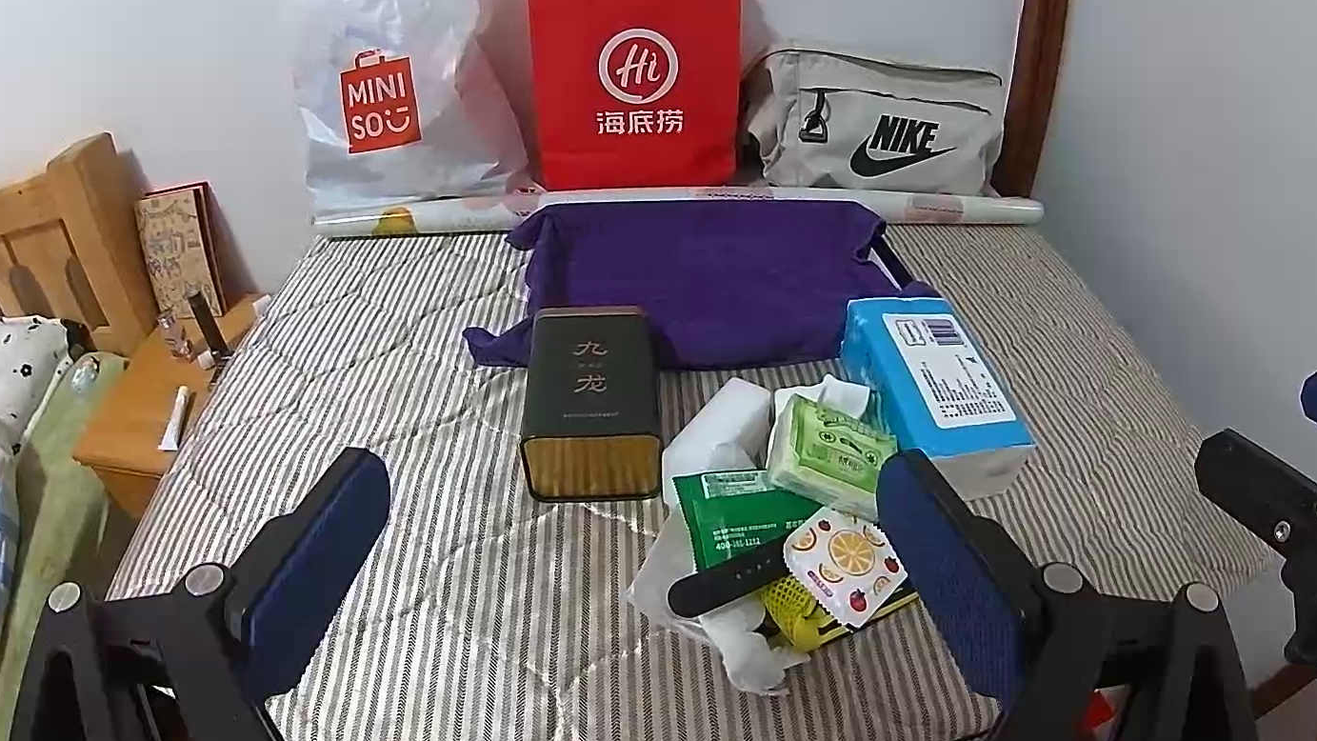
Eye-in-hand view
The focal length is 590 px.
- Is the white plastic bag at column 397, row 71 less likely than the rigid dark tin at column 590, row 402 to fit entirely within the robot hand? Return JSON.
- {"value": "yes"}
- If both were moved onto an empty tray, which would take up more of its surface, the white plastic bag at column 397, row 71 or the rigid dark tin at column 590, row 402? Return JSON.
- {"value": "the white plastic bag"}
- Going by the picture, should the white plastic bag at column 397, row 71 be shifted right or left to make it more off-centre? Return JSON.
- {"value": "left"}
